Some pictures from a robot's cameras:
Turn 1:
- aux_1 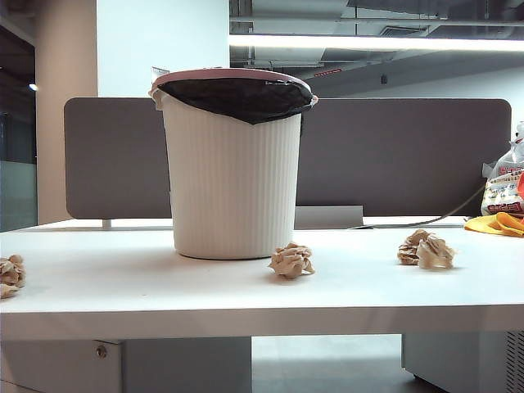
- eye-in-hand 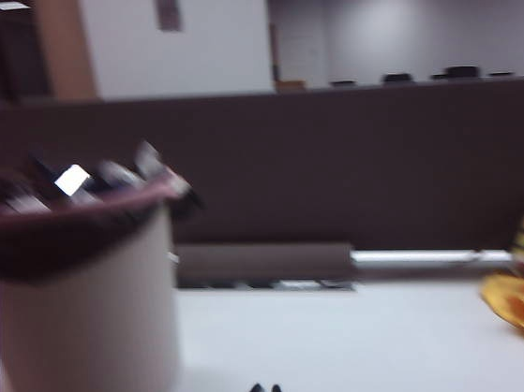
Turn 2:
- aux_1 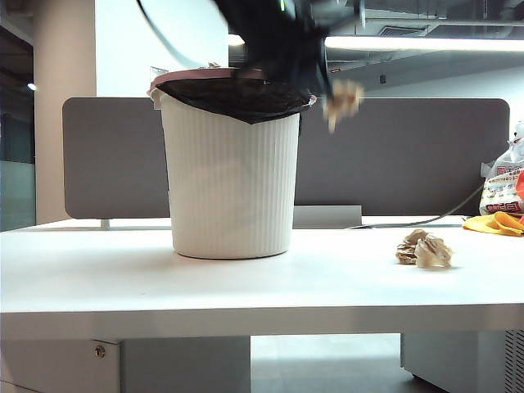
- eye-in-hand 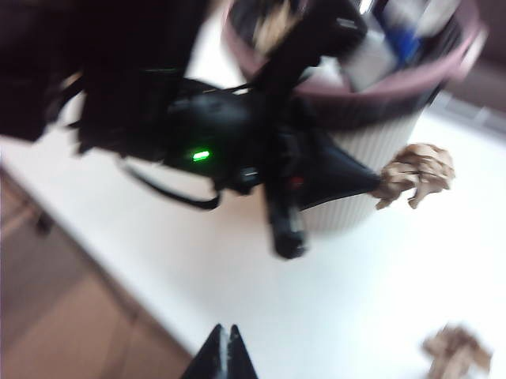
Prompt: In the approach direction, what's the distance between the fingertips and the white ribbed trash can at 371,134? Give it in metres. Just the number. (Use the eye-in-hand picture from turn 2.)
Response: 0.262

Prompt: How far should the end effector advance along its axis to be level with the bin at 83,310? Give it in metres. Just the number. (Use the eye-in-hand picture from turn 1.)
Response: 0.248

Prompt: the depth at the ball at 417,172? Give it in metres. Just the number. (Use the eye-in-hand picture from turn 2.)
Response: 0.269

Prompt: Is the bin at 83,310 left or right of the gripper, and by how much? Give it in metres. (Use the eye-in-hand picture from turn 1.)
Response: left: 0.212

